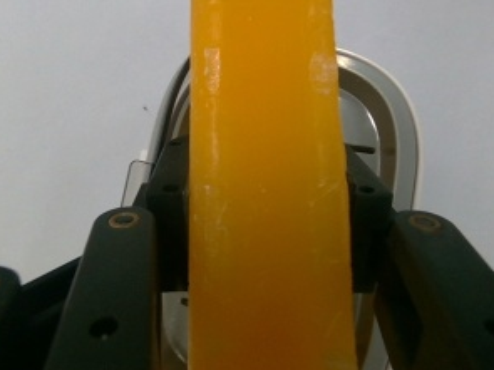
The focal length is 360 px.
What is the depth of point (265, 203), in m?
0.073
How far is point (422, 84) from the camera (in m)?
0.167
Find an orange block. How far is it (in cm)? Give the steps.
Pixel: (263, 181)
Opposite edges: (189, 174), (345, 173)
Apparent span = √((345 - 189)² + (174 - 173)²) = 156 px
Real span ≈ 3.2 cm
Depth = focal length × real span / apparent span = 360 × 3.2 / 156 = 7.4 cm
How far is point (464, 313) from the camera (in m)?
0.053
